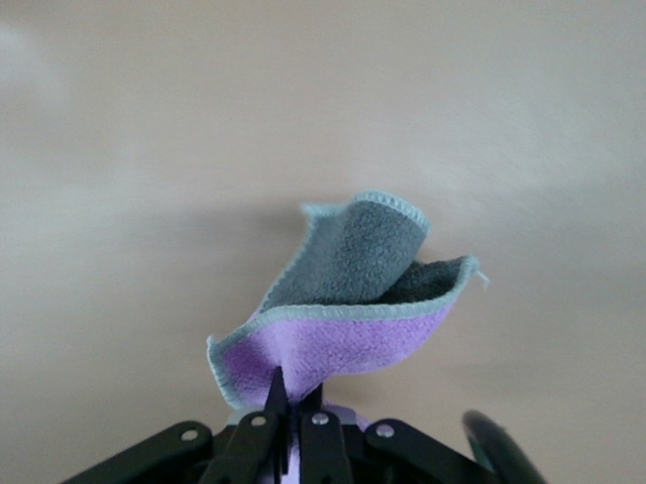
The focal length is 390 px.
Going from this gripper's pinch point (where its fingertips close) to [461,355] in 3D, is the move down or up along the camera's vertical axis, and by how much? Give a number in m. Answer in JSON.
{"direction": "down", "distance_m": 0.038}

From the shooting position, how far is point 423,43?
31.3 cm

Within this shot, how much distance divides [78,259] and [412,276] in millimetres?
367

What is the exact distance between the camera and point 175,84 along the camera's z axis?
0.35m

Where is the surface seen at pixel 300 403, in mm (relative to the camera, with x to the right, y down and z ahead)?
(-9, 55, 133)

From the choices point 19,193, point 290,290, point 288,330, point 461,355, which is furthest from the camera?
point 19,193

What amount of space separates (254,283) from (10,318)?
0.27 meters

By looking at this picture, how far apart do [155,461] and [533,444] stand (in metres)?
0.35

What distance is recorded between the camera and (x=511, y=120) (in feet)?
1.01

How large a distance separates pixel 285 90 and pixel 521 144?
200mm

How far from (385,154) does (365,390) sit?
0.21m

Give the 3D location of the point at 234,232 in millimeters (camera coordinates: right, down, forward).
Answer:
(-83, -10, 358)

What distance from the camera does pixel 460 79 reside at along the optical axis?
31.1cm

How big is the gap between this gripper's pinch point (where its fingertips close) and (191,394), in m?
0.27

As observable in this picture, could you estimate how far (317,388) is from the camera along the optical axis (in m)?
0.14

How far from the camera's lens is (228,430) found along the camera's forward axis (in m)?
0.12

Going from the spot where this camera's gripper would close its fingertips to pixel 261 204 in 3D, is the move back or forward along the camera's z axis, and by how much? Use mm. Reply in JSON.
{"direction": "forward", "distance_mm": 187}

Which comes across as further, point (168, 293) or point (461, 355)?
point (168, 293)

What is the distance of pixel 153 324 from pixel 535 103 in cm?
39.2

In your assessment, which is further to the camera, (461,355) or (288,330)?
(461,355)

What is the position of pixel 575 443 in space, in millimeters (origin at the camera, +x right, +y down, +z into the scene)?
(215, 171, 332)

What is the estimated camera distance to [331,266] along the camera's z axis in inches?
5.81

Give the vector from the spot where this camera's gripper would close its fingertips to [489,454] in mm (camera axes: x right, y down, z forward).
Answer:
(106, 62, 60)

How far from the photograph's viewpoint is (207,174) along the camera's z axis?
0.36 metres

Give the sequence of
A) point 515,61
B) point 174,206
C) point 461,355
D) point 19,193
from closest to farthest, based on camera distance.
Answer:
point 515,61 → point 461,355 → point 174,206 → point 19,193

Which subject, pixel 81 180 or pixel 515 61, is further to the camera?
pixel 81 180

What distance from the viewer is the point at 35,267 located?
39.6 centimetres
